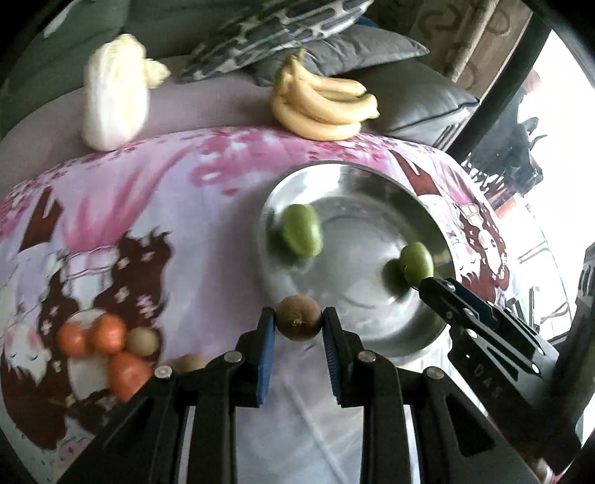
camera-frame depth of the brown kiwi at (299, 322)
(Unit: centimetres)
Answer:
About 11.3 cm
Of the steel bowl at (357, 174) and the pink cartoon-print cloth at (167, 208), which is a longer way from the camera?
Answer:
The steel bowl
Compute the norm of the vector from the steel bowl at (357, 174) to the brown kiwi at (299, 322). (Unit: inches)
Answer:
About 9.0 in
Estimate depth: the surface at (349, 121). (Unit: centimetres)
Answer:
About 30.8 cm
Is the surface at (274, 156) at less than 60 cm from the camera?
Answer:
Yes
